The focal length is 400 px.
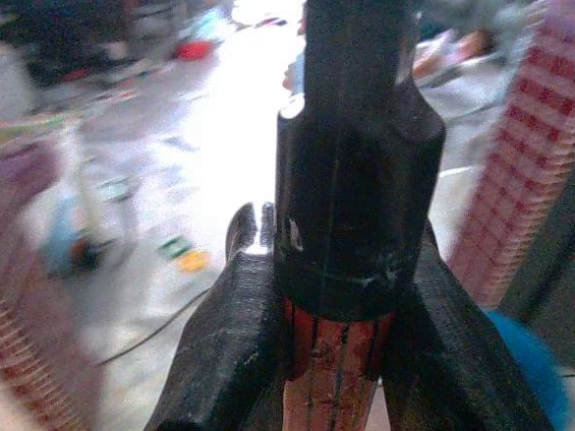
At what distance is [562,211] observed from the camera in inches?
27.04

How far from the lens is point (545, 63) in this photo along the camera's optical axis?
635 mm

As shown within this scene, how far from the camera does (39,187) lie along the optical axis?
0.804m

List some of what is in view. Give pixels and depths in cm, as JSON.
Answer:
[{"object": "red handle", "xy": [329, 393], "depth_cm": 7.7}]

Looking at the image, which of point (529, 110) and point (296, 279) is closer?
point (296, 279)

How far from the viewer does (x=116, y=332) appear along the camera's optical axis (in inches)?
39.67

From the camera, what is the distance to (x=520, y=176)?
72.2 centimetres

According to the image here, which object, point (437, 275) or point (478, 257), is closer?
point (437, 275)

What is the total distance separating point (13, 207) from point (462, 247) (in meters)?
0.885

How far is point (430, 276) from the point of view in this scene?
0.214 feet

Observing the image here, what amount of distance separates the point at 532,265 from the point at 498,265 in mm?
60

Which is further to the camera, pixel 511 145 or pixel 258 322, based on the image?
pixel 511 145

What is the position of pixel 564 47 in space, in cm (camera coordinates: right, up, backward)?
(42.5, 25.7, -59.9)

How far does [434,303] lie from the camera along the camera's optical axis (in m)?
0.061

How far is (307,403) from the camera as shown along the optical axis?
0.082m

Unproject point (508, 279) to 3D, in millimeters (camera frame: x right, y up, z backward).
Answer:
(455, -132, -810)

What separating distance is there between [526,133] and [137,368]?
0.951 meters

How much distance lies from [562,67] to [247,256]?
28.70 inches
